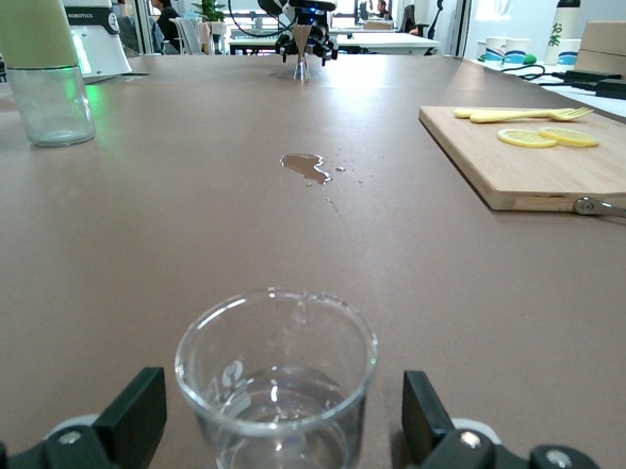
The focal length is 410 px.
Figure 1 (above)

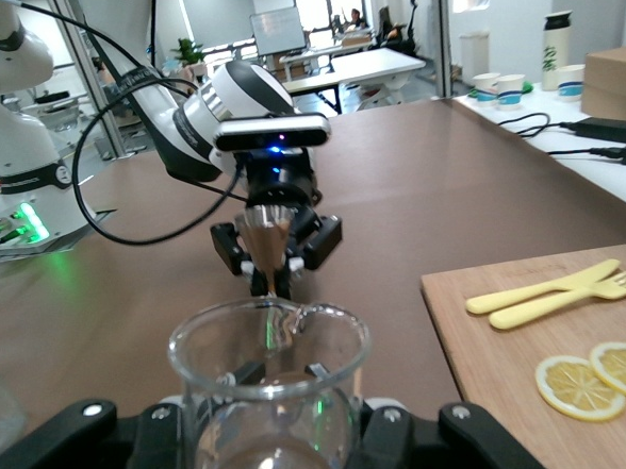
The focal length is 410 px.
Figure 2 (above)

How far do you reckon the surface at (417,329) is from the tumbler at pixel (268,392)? Close to 34.9 cm.
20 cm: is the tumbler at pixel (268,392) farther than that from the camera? no
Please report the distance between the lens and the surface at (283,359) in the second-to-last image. Roughly 17.8 cm from the viewpoint.
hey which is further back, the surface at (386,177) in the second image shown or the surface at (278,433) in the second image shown The surface at (386,177) in the second image shown is further away.
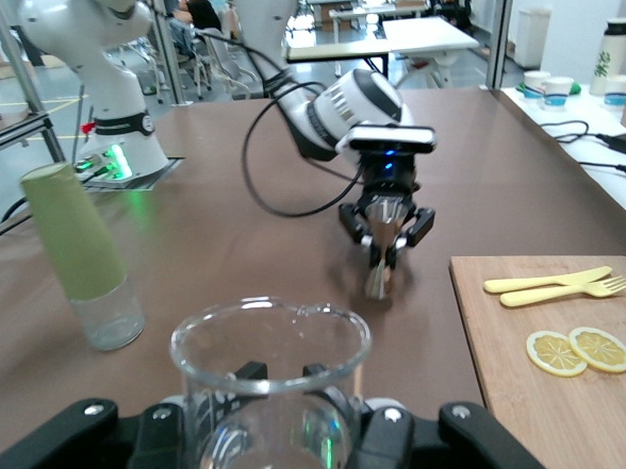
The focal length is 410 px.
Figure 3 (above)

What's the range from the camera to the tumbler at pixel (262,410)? 10.0 cm.
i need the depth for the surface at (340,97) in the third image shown The surface at (340,97) in the third image shown sits about 57.1 cm away.
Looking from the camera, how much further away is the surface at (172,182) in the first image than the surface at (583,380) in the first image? About 20.1 cm.
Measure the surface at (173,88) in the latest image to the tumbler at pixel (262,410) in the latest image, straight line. Best guess: 166.3 cm.
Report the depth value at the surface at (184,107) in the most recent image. 153.7 cm or so.
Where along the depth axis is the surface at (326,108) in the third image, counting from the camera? 58.6 cm, roughly.
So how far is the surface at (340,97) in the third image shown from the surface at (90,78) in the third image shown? The distance is about 58.4 cm.
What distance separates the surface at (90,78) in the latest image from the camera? Estimated at 84.2 cm.
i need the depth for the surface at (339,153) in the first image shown Roughly 44.8 cm.
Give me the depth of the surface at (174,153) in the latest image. I'd estimate 112.1 cm.
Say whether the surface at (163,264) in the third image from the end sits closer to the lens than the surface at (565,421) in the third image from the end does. no
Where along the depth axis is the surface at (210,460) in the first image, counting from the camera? Around 13.8 cm.
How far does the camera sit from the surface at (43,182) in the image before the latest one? Roughly 80.7 cm.
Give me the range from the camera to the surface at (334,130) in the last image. 59.0 cm from the camera.
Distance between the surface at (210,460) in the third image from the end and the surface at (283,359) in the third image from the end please Estimated: 5.1 cm.
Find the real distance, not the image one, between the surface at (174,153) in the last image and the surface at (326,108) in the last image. roughly 66.7 cm
